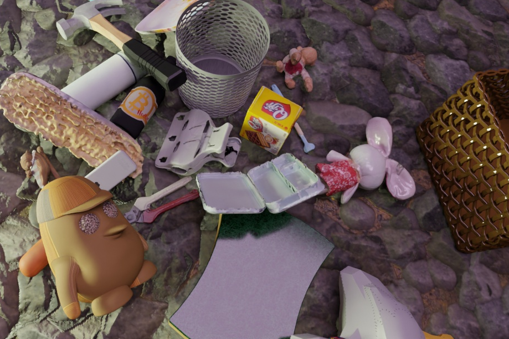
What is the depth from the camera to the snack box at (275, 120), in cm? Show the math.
Opposite edges: (283, 97), (256, 145)
Physical size across the view ≈ 10.0 cm
Size in the image = √((283 - 256)² + (145 - 97)²) = 55 px
Focal length ≈ 510 px
Distance = focal length · physical size / size in the image = 510 · 10.0 / 55 = 92.7 cm
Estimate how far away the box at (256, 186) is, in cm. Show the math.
Opposite edges: (202, 206), (319, 178)
Physical size across the view ≈ 19.7 cm
Size in the image = √((319 - 202)² + (206 - 178)²) = 120 px
Distance = focal length · physical size / size in the image = 510 · 19.7 / 120 = 83.7 cm
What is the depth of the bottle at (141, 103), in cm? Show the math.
Opposite edges: (156, 80), (122, 130)
Physical size across the view ≈ 11.3 cm
Size in the image = √((156 - 122)² + (130 - 80)²) = 60 px
Distance = focal length · physical size / size in the image = 510 · 11.3 / 60 = 96.0 cm
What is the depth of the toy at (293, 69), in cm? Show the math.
Opposite edges: (307, 46), (307, 92)
Physical size across the view ≈ 9.0 cm
Size in the image = 92 - 46 = 46 px
Distance = focal length · physical size / size in the image = 510 · 9.0 / 46 = 99.8 cm
